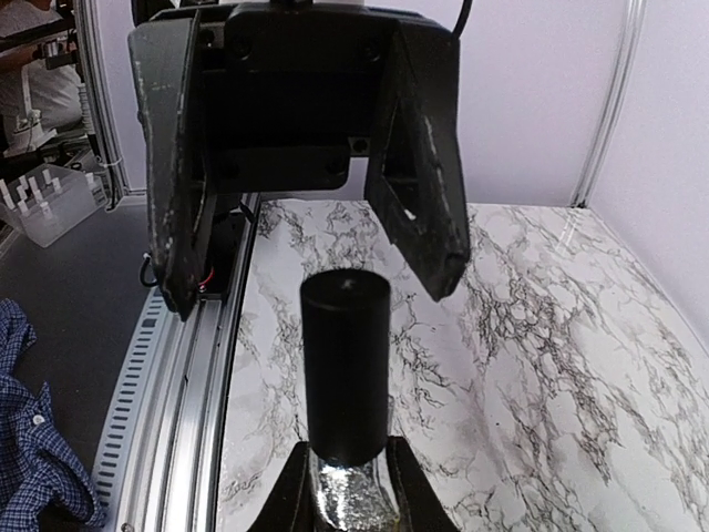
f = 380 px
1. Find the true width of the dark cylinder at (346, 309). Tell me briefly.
A gripper closing on the dark cylinder at (346, 309) needs an opening of about 13 mm.
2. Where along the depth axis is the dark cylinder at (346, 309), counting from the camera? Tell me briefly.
The dark cylinder at (346, 309) appears at a camera distance of 53 mm.
